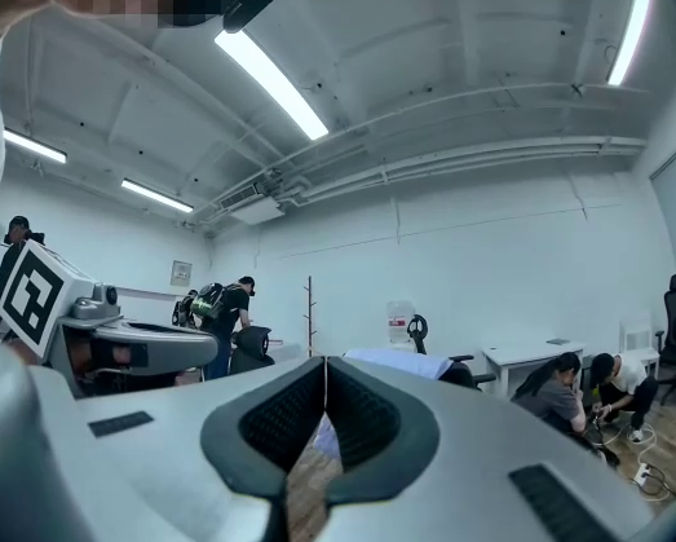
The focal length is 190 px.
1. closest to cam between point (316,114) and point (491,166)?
Point (316,114) is in front.
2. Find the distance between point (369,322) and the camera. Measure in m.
Approximately 2.28m.
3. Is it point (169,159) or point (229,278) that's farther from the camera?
Point (229,278).
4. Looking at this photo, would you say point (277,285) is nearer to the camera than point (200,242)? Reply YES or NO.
YES
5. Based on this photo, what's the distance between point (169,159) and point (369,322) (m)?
3.70m
